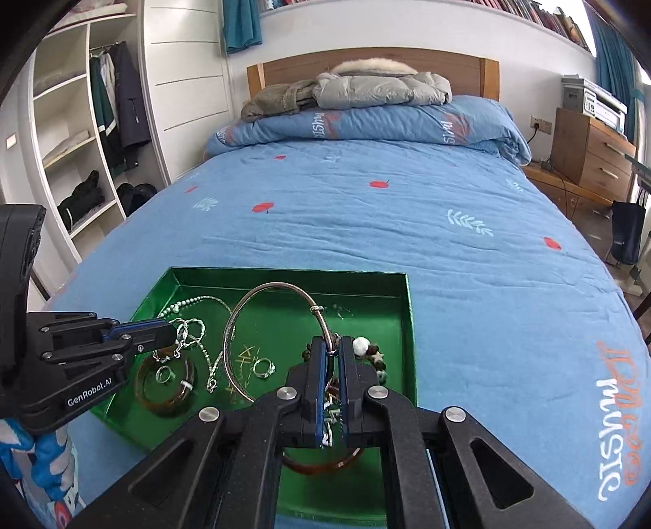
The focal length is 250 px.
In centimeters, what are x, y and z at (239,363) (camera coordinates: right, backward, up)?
(-8.6, -21.5, -8.0)

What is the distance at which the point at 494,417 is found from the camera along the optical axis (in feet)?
0.499

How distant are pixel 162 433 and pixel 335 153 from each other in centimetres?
84.4

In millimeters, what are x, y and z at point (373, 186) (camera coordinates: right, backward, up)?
(91, -515, 197)

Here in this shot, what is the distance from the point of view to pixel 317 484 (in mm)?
132

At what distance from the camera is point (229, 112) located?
1456 millimetres

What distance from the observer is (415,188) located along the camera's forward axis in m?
0.506

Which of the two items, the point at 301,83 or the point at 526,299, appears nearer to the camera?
the point at 526,299

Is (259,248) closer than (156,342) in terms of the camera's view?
No

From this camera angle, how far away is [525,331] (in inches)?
8.28

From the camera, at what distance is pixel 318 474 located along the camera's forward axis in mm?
139

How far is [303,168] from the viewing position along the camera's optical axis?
2.154ft

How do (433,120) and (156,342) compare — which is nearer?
(156,342)

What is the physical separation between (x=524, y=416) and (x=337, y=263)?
0.912 feet

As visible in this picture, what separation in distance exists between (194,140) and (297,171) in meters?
1.132

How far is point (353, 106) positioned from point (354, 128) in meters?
0.108

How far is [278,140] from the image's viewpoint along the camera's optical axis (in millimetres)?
1045

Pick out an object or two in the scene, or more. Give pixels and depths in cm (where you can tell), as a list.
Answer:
- blue bedsheet (468, 285): 27.4 cm
- folded duvet (366, 122): 88.1 cm
- thin wire bangle (244, 309)
